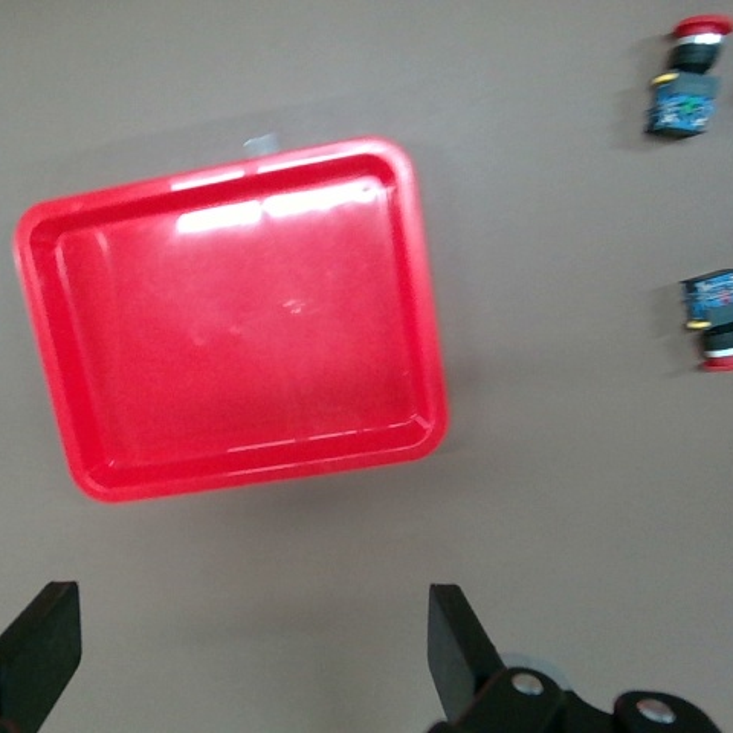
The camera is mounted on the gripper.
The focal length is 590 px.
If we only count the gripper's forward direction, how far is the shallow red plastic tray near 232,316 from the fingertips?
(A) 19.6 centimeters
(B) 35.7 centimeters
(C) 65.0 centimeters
B

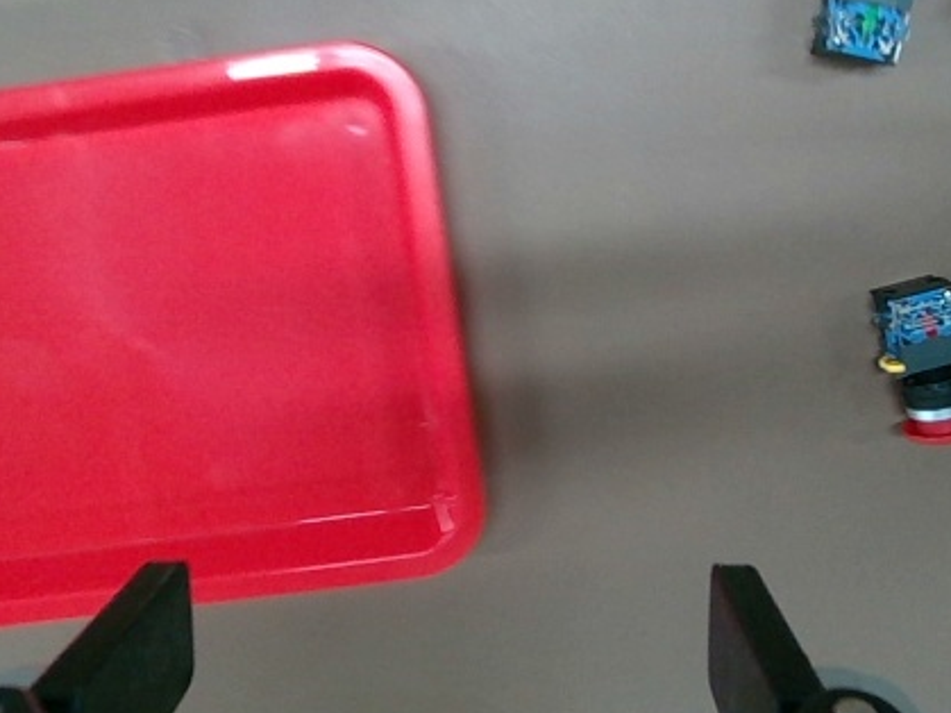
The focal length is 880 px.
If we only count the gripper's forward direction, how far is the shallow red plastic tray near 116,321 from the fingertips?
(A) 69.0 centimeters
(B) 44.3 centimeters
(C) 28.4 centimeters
C

